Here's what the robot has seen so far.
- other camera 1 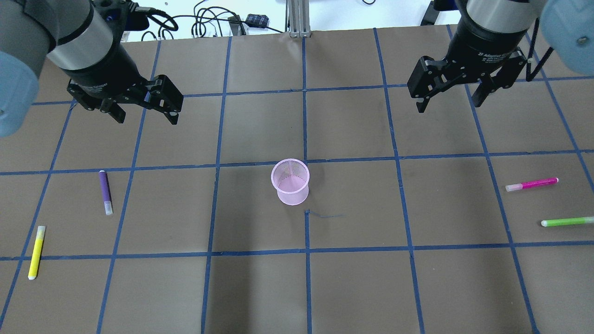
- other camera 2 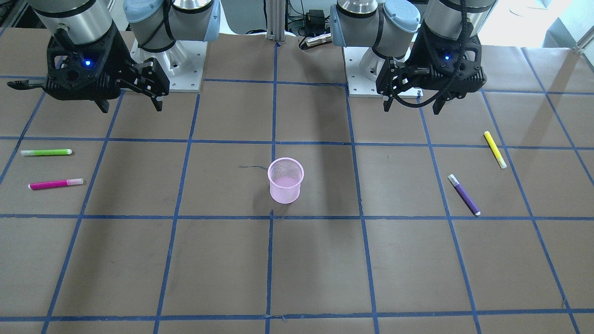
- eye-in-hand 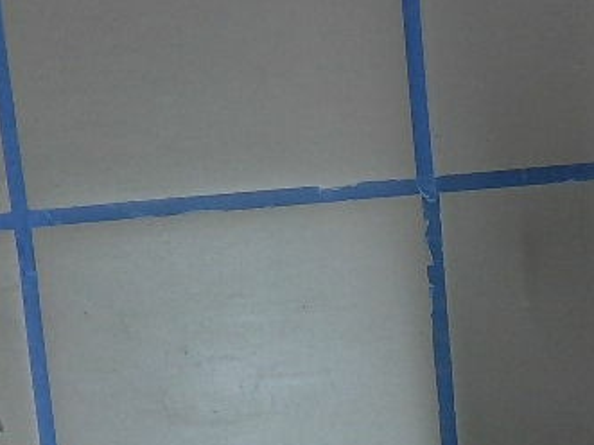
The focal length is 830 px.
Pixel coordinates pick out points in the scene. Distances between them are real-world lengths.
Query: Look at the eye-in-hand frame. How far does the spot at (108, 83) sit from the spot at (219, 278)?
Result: Roughly 13.0 cm.
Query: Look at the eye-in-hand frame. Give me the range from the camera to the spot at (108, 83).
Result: 50.2 cm or so.
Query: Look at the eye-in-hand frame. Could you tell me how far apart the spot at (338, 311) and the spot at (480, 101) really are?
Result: Close to 14.7 cm.
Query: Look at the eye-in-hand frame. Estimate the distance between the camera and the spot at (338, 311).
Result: It's 49.0 cm away.
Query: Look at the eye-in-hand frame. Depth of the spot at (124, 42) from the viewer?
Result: That's 50.0 cm.
